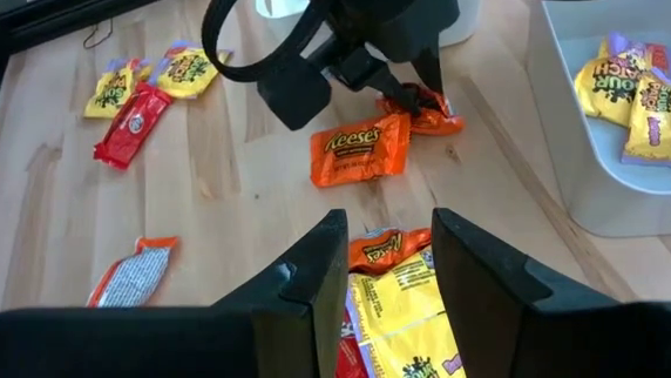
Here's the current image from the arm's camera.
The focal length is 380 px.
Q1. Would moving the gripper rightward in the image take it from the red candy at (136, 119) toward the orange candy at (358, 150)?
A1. yes

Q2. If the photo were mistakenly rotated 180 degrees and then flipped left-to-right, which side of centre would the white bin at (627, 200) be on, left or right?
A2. right

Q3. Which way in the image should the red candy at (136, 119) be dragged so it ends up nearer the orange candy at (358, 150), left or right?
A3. right

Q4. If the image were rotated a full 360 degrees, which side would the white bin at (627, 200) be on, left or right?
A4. right

